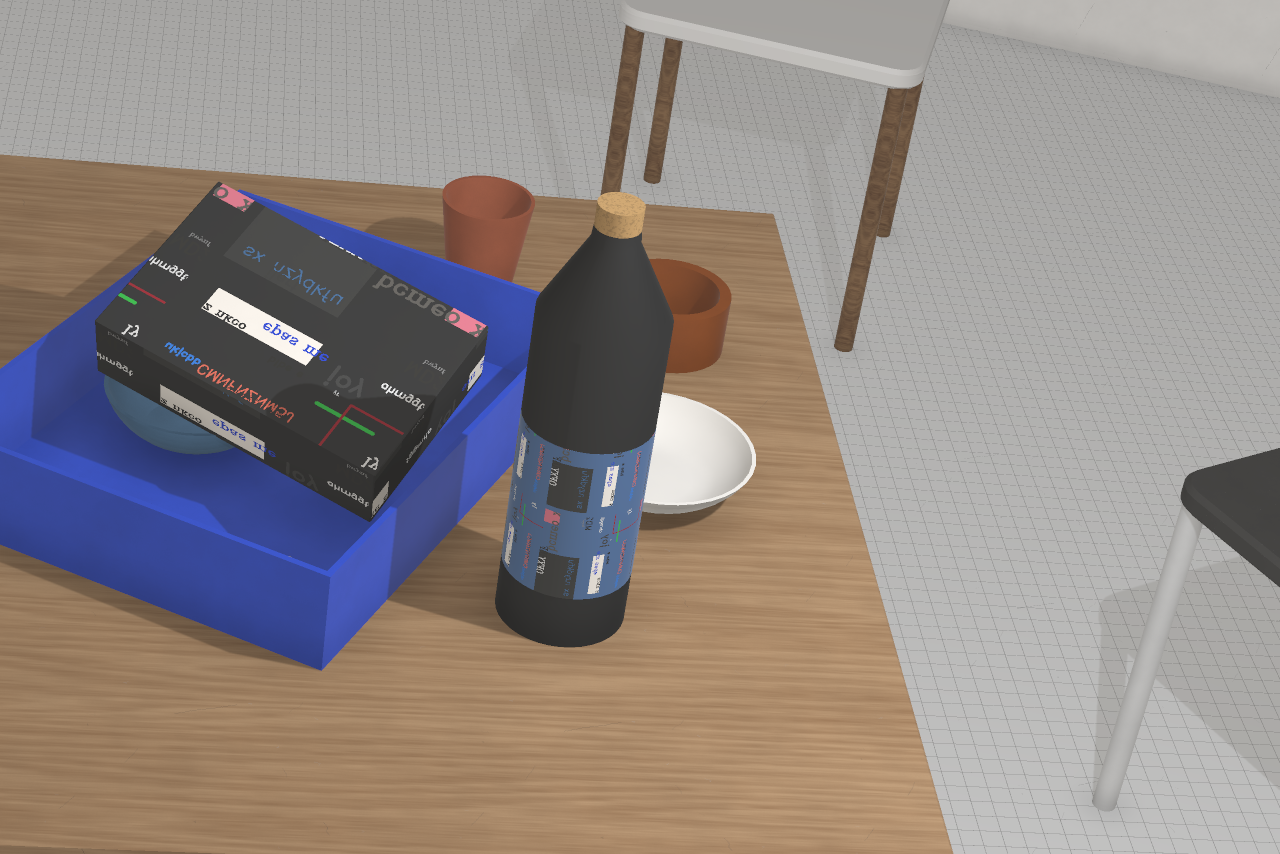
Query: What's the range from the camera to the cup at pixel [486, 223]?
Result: It's 6.8 feet away.
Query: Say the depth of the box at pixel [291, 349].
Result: 6.0 feet, roughly.
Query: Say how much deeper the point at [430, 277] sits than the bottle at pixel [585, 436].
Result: Estimated 1.2 feet.
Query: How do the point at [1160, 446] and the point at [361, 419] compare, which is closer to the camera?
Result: Closer: the point at [361, 419]
